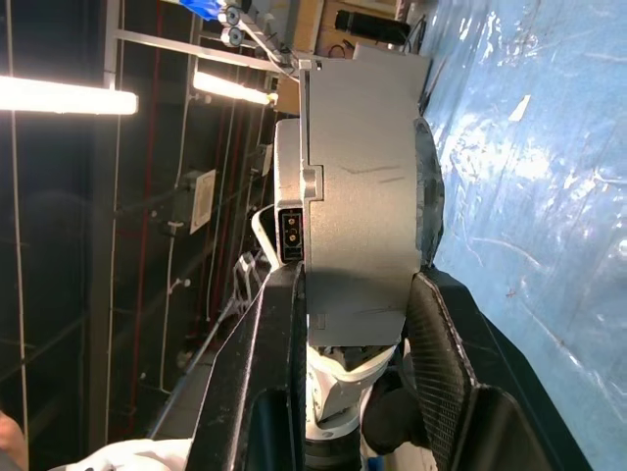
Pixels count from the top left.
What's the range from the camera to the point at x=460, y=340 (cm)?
Around 6.7 cm.
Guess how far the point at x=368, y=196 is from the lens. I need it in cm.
That's 8.5 cm.
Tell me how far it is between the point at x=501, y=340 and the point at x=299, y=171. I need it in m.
Somewhere around 0.062 m.
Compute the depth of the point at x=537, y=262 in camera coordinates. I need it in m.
The depth is 0.262 m.
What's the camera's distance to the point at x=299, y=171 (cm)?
I'd say 10.4 cm.
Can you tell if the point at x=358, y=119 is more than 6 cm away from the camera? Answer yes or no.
Yes
